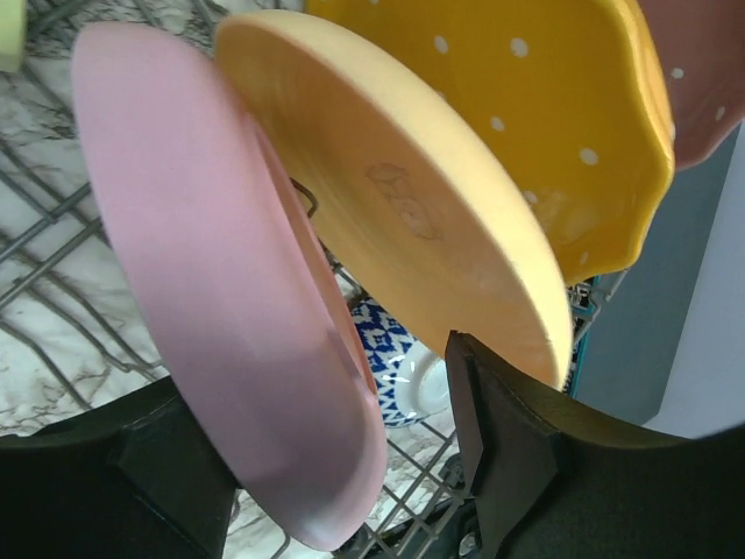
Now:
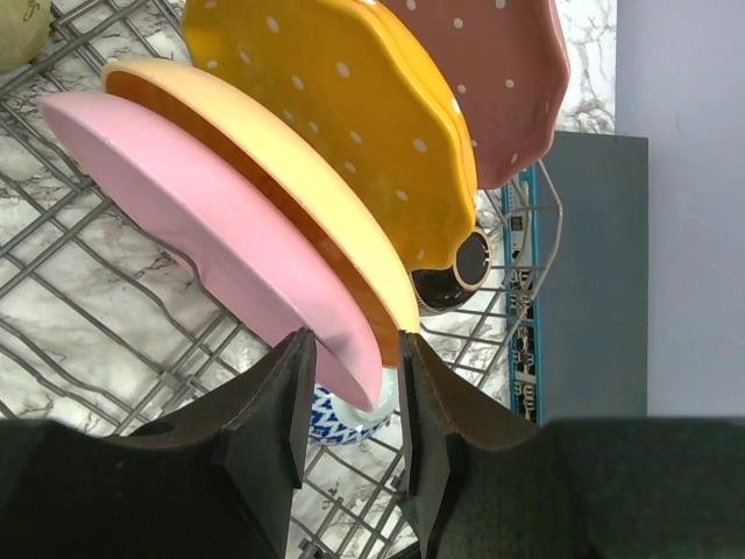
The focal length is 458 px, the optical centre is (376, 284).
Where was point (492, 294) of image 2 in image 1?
hidden
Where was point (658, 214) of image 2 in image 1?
[726, 206]
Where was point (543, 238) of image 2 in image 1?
hidden
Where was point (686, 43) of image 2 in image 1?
out of view
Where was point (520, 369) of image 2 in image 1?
hidden
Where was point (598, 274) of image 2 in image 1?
[656, 265]
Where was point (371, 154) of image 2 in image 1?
[509, 146]
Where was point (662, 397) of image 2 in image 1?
[682, 390]
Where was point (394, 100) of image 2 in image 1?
[586, 106]
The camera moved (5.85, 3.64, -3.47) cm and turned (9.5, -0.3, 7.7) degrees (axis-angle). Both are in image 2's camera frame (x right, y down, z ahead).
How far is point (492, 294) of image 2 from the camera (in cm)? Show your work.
Same point in image 1: hidden, so can't triangulate
Depth by eye ≈ 52.2 cm
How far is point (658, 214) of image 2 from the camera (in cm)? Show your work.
Same point in image 1: (726, 206)
Lens distortion: small
Corrected for the turn = (726, 206) rotated by (-9.5, 0.3, -7.7) degrees = (714, 237)
Parallax in x = 714 - 658 = 56 px
Pixels from centre = 714 - 376 = 338 px
Depth = (focal length × move right - pixels from centre × move ahead) / parallax = (458 × 5.85 - 338 × (-3.47)) / 56 = (2679.3 - (-1172.86)) / 56 = 3852.16 / 56 = 68.8 cm
